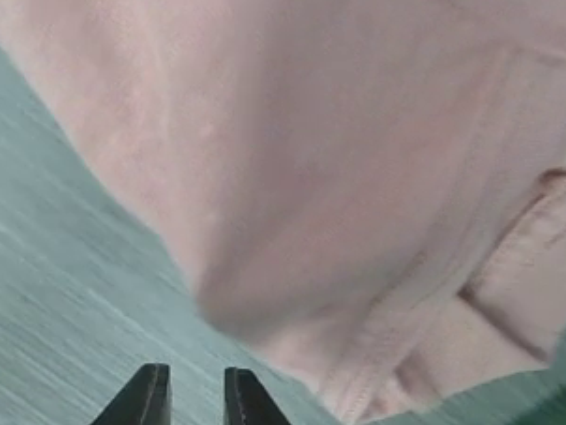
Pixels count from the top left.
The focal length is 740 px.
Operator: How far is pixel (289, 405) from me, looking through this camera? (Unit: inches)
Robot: Roughly 8.0in.
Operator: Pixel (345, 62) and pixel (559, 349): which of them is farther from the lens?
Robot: Pixel (559, 349).
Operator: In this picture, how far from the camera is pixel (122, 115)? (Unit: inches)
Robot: Roughly 5.9in.
